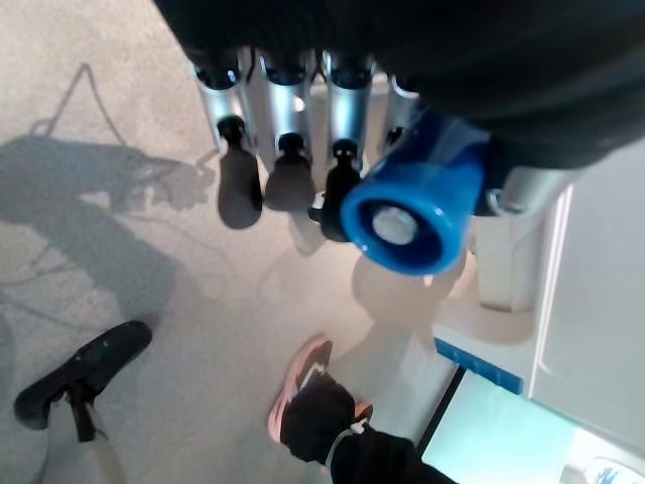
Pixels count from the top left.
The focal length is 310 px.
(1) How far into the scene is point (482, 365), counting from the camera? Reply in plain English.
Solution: 45 centimeters or so.
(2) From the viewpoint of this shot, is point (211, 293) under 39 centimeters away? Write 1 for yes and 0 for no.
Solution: 0
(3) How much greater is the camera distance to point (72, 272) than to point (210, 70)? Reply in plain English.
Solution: Point (72, 272) sits 38 centimeters further back.
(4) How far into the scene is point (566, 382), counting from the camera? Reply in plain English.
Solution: Its depth is about 35 centimeters.
